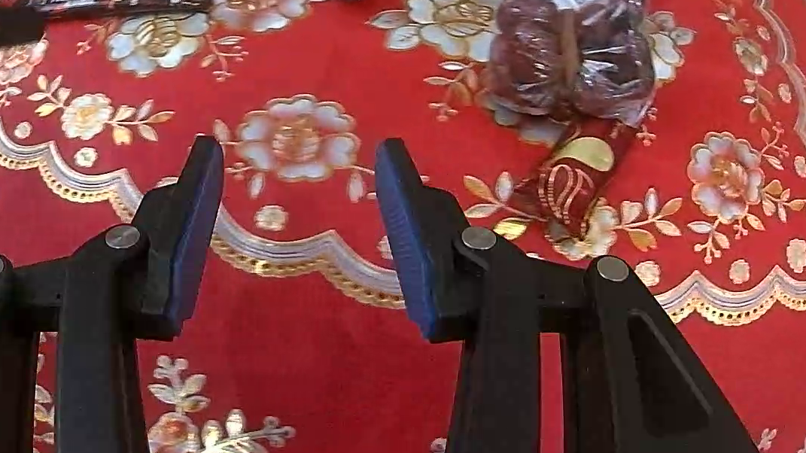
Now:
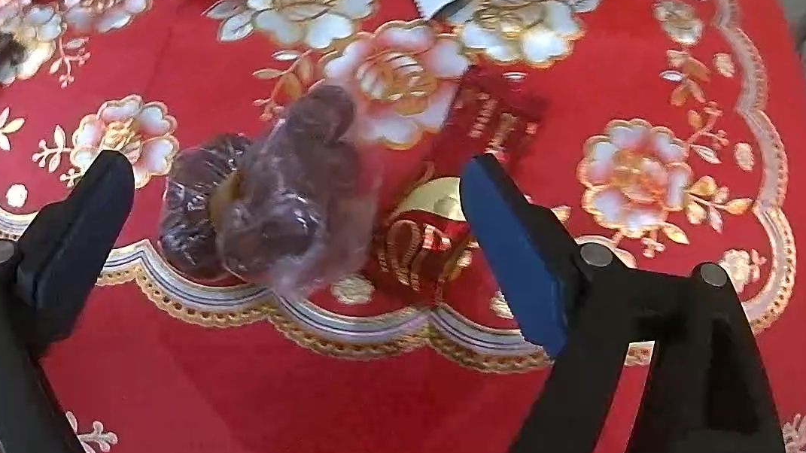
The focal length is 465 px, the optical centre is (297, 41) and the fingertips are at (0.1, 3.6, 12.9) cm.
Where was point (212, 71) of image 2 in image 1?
[384, 75]
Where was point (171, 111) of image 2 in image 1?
[347, 111]
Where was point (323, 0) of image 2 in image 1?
[478, 20]
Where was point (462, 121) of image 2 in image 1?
[602, 128]
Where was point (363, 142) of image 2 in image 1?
[528, 144]
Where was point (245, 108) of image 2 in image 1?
[421, 110]
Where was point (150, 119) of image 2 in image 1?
[326, 117]
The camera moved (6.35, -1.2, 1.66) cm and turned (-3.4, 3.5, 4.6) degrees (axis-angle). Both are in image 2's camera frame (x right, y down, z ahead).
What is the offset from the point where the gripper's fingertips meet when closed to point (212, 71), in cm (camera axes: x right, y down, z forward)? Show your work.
In image 1: (384, 75)
Lens distortion: small
Corrected for the turn = (384, 75) rotated by (3.4, -3.5, -4.6) degrees = (356, 41)
Parallax in x = 356 - 212 = 144 px
Pixels from centre = 356 - 297 = 59 px
Depth = (focal length * move right - pixels from centre * move ahead) / parallax = (465 * 6.35 - 59 * 1.66) / 144 = (2952.75 - 97.94) / 144 = 2854.81 / 144 = 19.8 cm
Right of the camera = (x - centre x) * depth / focal length = (212 - 297) * 19.8 / 465 = -3.6 cm
Down from the camera = (y - centre y) * depth / focal length = (71 - 41) * 19.8 / 465 = 1.3 cm
Offset = (right, down, depth) - fingertips = (-3.6, 1.3, 19.8) - (0.1, 3.6, 12.9) = (-3.7, -2.3, 6.9) cm
Between the fingers? no
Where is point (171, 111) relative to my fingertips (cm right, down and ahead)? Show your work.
In image 1: (347, 111)
Lens distortion: small
Corrected for the turn = (347, 111) rotated by (3.4, -3.5, -4.6) degrees = (322, 80)
Parallax in x = 322 - 171 = 151 px
Pixels from centre = 322 - 297 = 25 px
Depth = (focal length * move right - pixels from centre * move ahead) / parallax = (465 * 6.35 - 25 * 1.66) / 151 = (2952.75 - 41.5) / 151 = 2911.25 / 151 = 19.3 cm
Right of the camera: about -5.4 cm
Down from the camera: about 3.0 cm
Offset = (right, down, depth) - fingertips = (-5.4, 3.0, 19.3) - (0.1, 3.6, 12.9) = (-5.5, -0.6, 6.4) cm
Between the fingers? no
